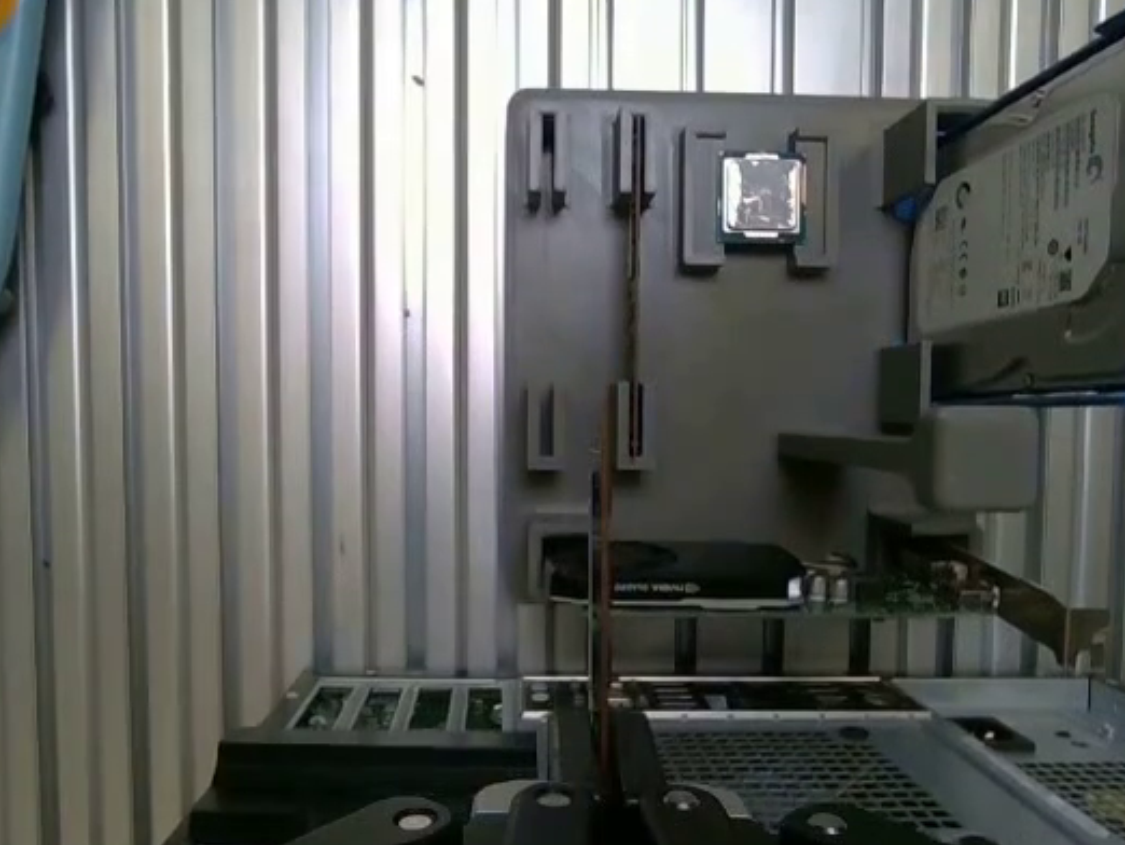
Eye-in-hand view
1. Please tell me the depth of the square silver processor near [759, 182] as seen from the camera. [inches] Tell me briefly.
That's 13.6 in.
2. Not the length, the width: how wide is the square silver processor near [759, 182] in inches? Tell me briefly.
Somewhere near 1.3 in.
